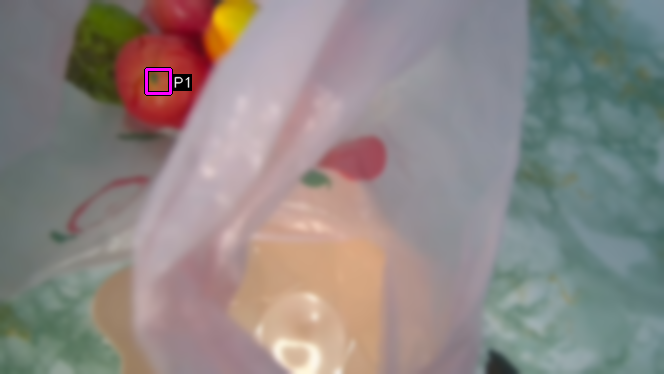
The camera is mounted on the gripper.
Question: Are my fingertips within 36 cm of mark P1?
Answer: yes

